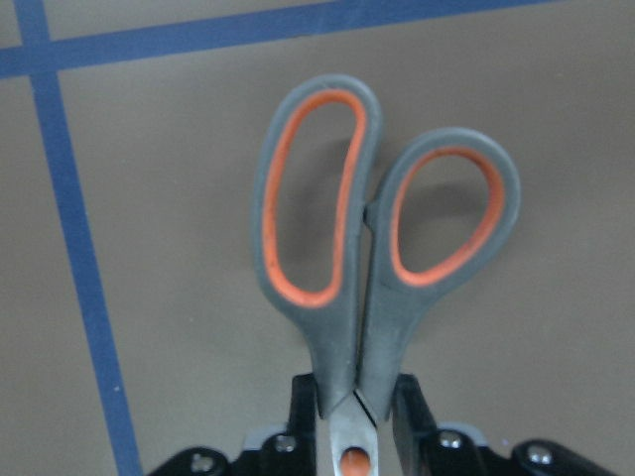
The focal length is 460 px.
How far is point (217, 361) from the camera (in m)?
0.20
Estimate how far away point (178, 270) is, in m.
0.19
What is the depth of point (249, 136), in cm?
18.1
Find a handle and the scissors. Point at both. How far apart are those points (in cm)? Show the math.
Handle: at (324, 314), depth ≈ 15.1 cm
Scissors: at (355, 379), depth ≈ 15.3 cm
Gap in the image plane ≈ 2.4 cm
Depth gap = 15.3 − 15.1 = 0.2 cm
Straight-line distance = √(gap in the image plane² + depth gap²) = √(2.4² + 0.2²) = 2.4 cm
